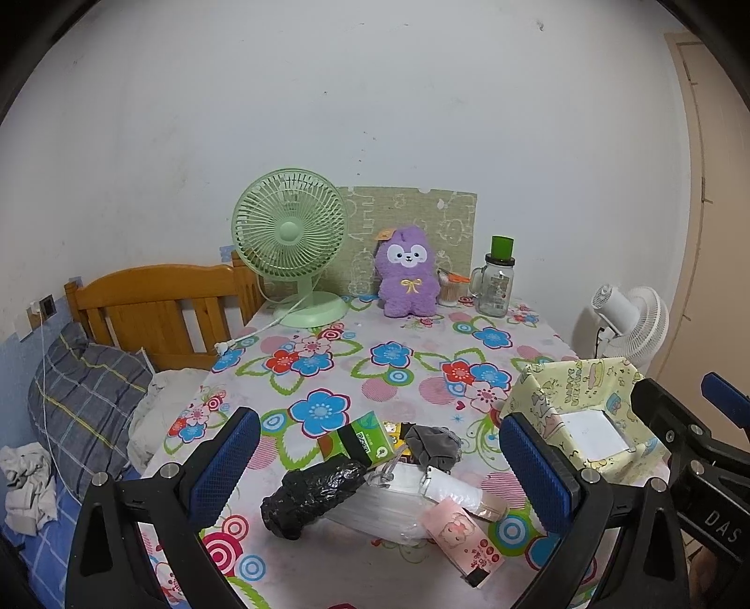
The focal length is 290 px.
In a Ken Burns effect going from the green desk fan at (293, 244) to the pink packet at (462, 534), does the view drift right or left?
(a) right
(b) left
(a)
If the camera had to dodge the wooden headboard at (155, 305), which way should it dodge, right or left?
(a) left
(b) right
(b)
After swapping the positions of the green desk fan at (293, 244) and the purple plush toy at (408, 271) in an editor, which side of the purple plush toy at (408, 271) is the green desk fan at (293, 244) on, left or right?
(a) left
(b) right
(b)
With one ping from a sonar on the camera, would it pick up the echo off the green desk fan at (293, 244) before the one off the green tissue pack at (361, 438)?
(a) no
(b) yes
(a)
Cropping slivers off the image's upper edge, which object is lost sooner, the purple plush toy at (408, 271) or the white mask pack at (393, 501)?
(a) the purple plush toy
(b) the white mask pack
(a)
